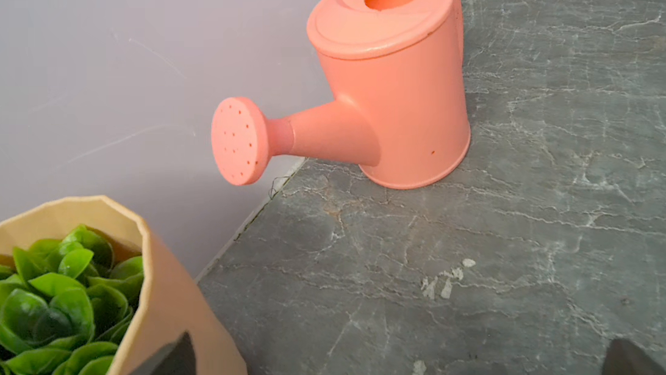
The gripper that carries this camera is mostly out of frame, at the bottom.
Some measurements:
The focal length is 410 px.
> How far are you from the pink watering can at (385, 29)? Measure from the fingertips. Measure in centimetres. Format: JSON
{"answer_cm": 17.8}
